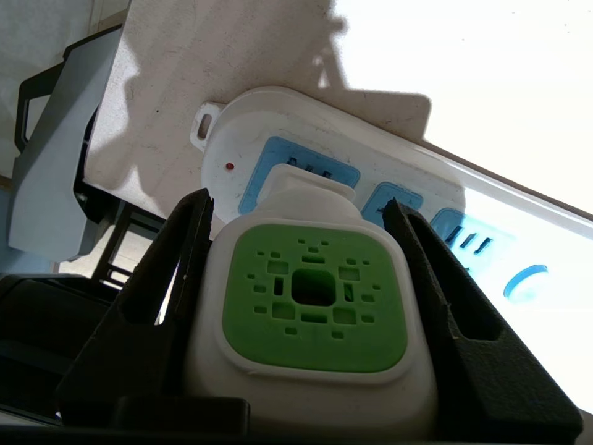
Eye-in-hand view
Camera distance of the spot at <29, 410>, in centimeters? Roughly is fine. 28 cm
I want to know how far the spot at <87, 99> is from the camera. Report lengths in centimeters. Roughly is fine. 66 cm
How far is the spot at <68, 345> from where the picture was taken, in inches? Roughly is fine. 14 in
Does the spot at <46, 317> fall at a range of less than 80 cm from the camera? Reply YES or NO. YES
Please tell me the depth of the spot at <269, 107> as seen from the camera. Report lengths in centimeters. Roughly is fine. 13 cm
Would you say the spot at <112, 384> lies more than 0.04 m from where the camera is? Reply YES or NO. YES
